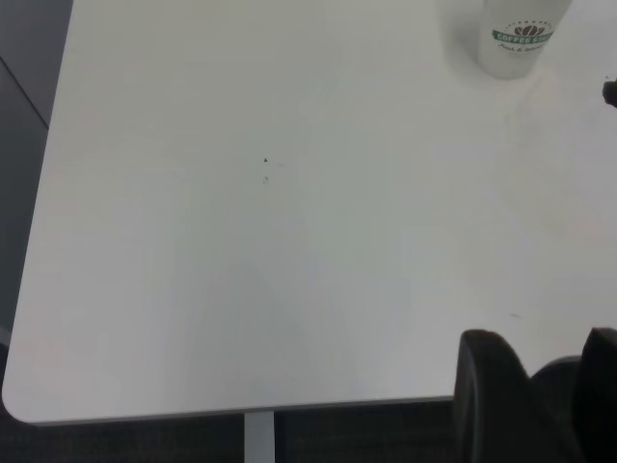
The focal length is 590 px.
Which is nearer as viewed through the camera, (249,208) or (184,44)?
(249,208)

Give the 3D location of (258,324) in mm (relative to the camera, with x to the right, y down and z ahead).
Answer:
(-47, 72, 490)

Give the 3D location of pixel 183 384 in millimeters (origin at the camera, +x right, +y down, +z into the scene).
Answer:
(-104, 116, 469)

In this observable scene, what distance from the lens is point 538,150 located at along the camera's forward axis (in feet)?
1.842

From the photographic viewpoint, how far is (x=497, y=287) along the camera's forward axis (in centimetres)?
49.9

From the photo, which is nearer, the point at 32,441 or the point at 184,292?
the point at 184,292

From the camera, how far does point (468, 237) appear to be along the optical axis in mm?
521

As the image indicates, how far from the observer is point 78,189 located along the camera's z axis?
1.820 feet

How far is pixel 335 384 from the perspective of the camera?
1.528ft

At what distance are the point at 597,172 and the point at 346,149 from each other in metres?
0.231

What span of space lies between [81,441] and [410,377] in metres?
1.016

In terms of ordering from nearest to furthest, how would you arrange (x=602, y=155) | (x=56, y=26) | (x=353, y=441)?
(x=602, y=155)
(x=56, y=26)
(x=353, y=441)

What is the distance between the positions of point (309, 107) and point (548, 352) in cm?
31.6

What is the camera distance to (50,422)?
463mm

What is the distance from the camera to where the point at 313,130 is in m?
0.579

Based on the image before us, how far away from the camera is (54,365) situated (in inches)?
18.89

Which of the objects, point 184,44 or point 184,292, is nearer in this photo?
point 184,292

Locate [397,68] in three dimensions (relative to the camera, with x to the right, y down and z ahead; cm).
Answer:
(8.5, -17.5, 61.2)

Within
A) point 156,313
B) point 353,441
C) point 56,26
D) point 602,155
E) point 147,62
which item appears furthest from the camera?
point 353,441

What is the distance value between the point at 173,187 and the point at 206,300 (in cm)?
12.0

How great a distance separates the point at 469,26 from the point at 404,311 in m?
0.334

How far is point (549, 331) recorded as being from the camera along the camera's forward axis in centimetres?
48.1

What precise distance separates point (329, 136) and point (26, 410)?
1.154ft
